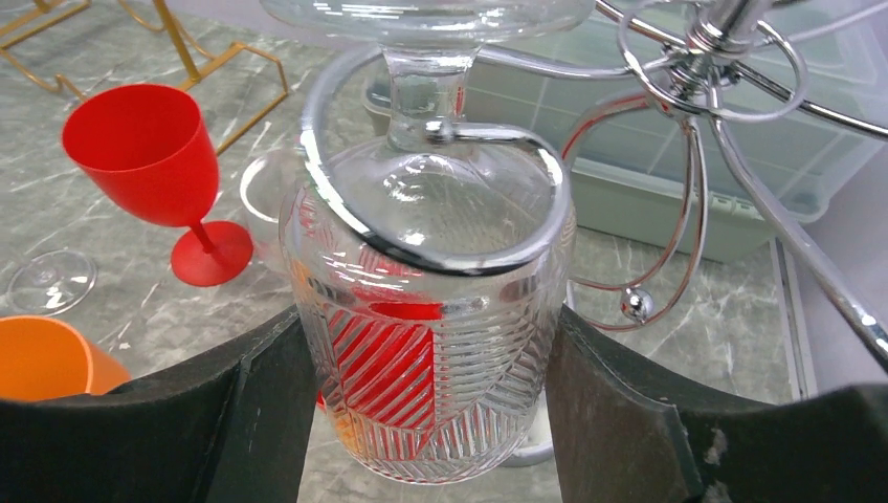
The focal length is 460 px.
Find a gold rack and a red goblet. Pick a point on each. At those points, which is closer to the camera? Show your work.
Gold rack: at (38, 81), depth ≈ 53.5 cm
Red goblet: at (137, 144), depth ≈ 34.0 cm
Depths: 34.0 < 53.5
Closer to the camera: red goblet
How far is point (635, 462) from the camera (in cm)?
7.2
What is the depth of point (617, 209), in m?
0.45
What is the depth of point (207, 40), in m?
0.61
